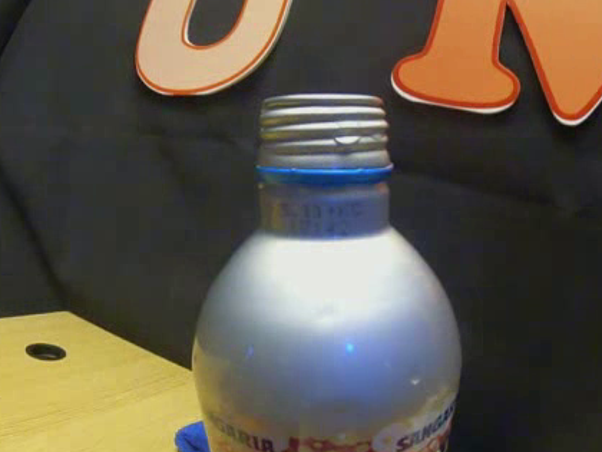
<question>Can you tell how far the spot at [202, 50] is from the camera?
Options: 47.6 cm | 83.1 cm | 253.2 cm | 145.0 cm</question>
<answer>47.6 cm</answer>
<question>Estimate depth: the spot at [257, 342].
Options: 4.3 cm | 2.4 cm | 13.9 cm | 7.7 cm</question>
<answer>7.7 cm</answer>
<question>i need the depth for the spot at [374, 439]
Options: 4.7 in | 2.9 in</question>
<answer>2.9 in</answer>
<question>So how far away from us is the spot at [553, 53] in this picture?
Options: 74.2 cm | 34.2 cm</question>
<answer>34.2 cm</answer>
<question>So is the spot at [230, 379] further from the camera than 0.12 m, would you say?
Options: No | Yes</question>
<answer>No</answer>
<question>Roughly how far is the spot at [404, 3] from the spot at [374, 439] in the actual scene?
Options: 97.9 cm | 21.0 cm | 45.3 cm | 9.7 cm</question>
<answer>45.3 cm</answer>
